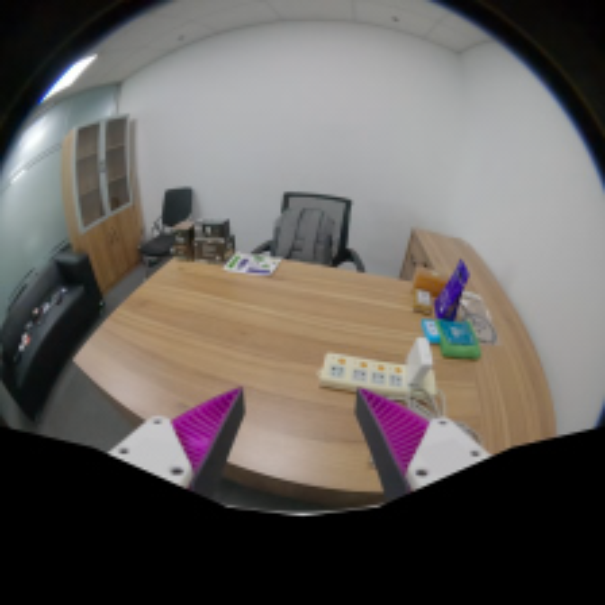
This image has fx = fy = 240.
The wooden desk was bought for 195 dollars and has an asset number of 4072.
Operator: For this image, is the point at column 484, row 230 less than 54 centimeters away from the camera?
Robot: No.
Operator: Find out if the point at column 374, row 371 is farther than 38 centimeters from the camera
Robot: Yes.
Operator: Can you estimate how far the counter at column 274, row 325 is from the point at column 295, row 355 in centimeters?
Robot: 11.5 centimeters.
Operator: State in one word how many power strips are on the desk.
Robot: One
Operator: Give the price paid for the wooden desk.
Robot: 195 dollars
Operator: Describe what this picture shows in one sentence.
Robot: A fisheye view of an office with a wooden desk holding a power strip and assorted small items, chairs and a cabinet in the background, and two gripper fingers in the foreground.
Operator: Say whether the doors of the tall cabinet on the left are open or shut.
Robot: The cabinet doors are shut.
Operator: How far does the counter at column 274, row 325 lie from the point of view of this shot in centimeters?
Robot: 62.8 centimeters.
